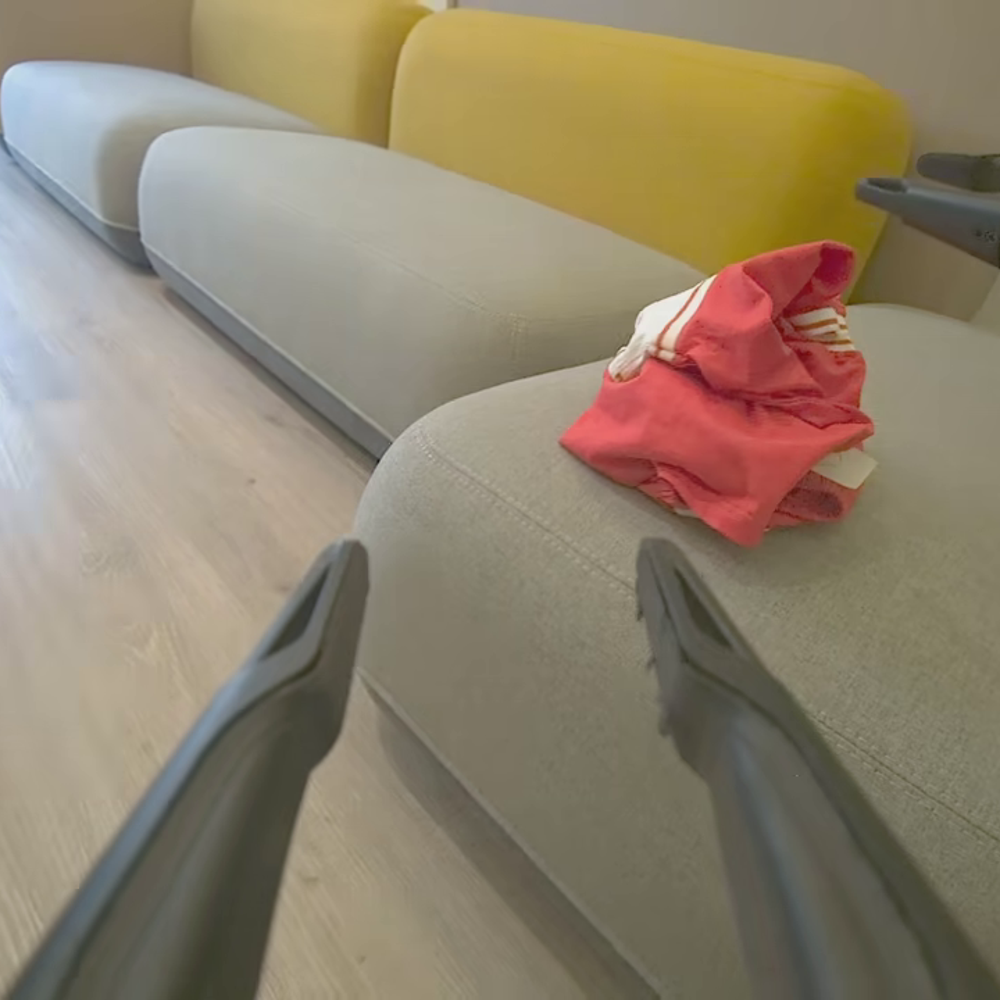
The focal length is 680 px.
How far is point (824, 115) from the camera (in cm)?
103.5
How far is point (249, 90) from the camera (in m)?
2.14
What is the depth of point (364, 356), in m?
0.94
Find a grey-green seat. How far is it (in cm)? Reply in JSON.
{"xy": [954, 599], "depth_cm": 39.0}
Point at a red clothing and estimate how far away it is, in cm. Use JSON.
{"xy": [732, 404], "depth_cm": 40.0}
